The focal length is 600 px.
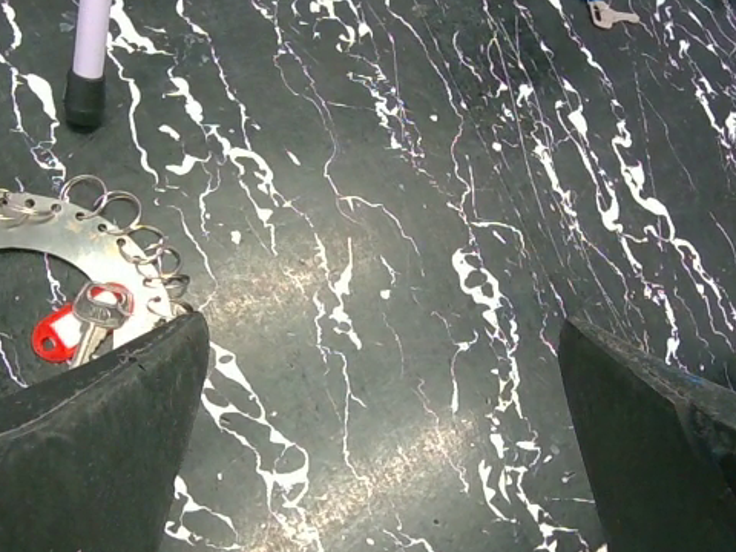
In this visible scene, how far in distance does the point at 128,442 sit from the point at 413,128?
1.026 ft

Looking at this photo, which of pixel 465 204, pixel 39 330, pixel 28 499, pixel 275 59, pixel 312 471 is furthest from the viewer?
pixel 465 204

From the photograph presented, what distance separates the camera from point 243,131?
1.129 feet

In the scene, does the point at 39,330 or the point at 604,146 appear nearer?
the point at 39,330

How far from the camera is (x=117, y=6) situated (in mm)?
335

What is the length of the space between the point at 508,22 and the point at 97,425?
427 mm

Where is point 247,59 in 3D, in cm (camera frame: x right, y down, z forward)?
(-7.1, -12.9, 35.6)

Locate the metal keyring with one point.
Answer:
[5,223]

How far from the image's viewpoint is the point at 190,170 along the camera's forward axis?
0.329 metres

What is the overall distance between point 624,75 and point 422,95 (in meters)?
0.188

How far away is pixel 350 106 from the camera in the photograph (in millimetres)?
372

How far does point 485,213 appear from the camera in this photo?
0.389m

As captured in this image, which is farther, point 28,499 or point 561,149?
point 561,149

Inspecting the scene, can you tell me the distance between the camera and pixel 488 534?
0.340 metres

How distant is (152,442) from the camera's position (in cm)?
11.8

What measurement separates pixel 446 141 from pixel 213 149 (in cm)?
15.0

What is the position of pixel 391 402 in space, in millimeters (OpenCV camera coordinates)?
(14, 70, 338)

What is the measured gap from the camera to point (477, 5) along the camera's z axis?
0.429m
